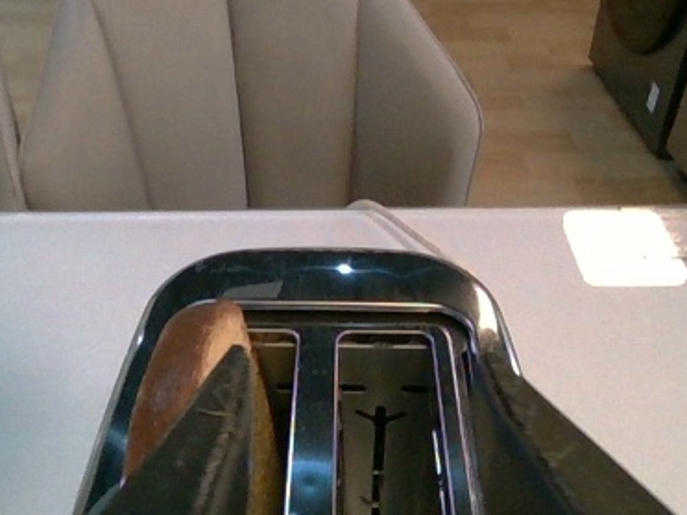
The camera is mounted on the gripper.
Tell me the distance from the viewpoint to the surface at column 499, row 440. Report lengths in m. Just the number.
0.088
the toaster at pixel column 318, row 312 vs the bread at pixel column 183, row 377, which is further away
toaster
What's farther from the viewpoint: the surface at column 571, row 305 or the surface at column 455, row 174?
surface at column 455, row 174
Depth check: which is nearer the camera, the surface at column 614, row 469 or the surface at column 168, row 283?
surface at column 614, row 469
